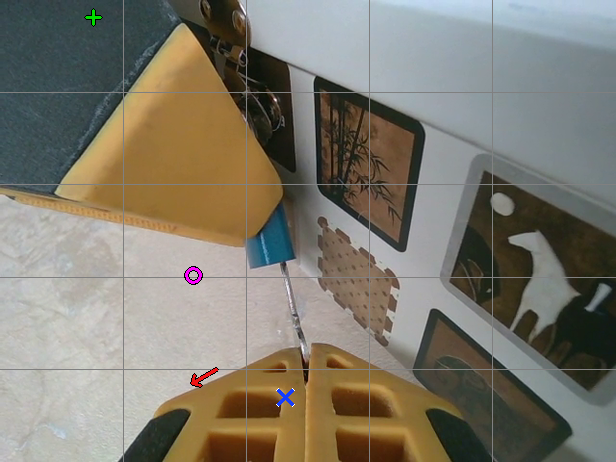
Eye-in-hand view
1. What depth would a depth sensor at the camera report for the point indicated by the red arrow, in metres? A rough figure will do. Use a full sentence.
The camera sees the point indicated by the red arrow at a depth of 0.18 m.
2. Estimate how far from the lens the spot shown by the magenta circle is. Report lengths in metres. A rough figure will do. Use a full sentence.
From the lens, the spot shown by the magenta circle is about 0.21 m away.
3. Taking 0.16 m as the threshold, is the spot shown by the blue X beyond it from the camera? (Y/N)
N
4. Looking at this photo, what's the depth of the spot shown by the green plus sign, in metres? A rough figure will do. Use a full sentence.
The image puts the spot shown by the green plus sign at a depth of 0.06 m.
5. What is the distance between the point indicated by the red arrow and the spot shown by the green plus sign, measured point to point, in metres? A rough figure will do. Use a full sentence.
The real-world distance between the point indicated by the red arrow and the spot shown by the green plus sign is approximately 0.16 m.
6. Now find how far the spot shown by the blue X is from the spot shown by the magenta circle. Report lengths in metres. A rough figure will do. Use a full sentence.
Taking depth into account, the spot shown by the magenta circle and the spot shown by the blue X are 0.16 m apart.
